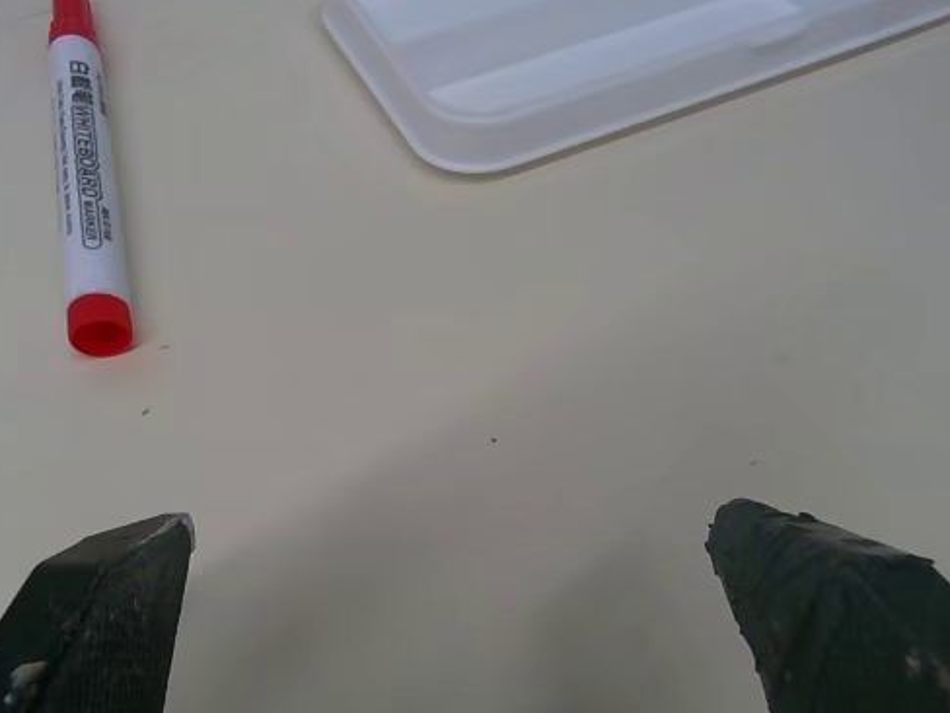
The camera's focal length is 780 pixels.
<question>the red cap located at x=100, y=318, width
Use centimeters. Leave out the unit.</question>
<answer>1.3</answer>
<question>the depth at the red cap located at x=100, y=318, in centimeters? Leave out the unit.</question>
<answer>16.5</answer>
